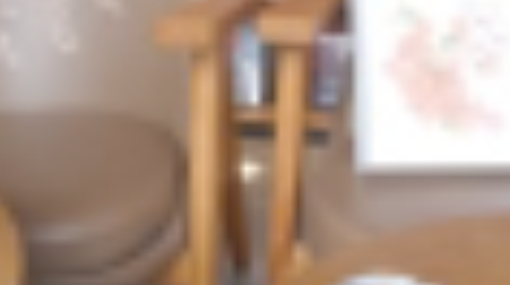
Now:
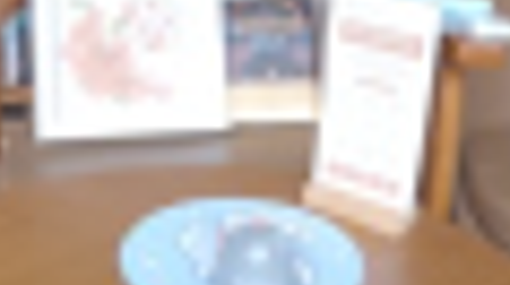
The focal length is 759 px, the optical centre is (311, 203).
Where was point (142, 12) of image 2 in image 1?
[473, 30]
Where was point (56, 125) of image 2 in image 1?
[381, 151]
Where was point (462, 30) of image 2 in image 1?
out of view
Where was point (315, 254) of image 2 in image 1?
out of view
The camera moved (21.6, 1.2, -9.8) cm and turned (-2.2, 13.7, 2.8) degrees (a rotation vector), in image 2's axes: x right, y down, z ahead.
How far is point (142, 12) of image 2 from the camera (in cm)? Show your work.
Same point in image 1: (473, 30)
Lens distortion: too large to triangulate
Estimated depth ≈ 106.7 cm
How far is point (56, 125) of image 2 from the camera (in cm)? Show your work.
Same point in image 1: (381, 151)
Lens distortion: too large to triangulate
Estimated depth ≈ 100.0 cm
